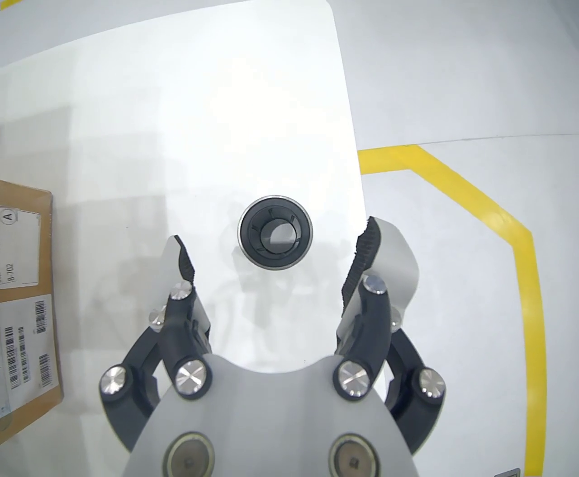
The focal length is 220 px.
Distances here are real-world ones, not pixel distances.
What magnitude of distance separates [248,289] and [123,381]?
0.144 metres

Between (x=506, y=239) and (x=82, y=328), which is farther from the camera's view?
(x=506, y=239)

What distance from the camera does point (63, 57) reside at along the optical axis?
23.8 centimetres

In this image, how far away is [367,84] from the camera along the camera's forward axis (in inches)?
34.37

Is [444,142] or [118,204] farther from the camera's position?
[444,142]

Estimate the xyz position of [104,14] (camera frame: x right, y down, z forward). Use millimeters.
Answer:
(-902, -1107, 962)

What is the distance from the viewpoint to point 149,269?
0.711 feet

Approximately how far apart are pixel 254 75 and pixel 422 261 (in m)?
0.820

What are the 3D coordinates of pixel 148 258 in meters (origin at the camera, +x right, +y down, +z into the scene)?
(-0.136, 0.029, 0.217)

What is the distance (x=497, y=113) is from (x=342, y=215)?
3.802ft

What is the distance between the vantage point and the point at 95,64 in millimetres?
235

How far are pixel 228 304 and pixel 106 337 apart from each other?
0.136 meters

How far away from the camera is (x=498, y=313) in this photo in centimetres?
73.1

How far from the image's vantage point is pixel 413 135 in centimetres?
82.4

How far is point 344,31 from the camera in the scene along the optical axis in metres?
0.916

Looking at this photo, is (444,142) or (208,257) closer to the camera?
(208,257)

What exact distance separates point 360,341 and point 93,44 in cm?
40.7

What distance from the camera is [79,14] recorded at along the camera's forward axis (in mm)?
950

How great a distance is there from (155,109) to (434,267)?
92.1cm

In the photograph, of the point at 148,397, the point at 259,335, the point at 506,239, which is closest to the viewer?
the point at 148,397

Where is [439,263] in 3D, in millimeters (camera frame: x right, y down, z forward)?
(582, 123, 763)

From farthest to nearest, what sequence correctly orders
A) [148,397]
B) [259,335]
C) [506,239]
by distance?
[506,239]
[259,335]
[148,397]

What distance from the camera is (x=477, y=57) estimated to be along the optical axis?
0.864m
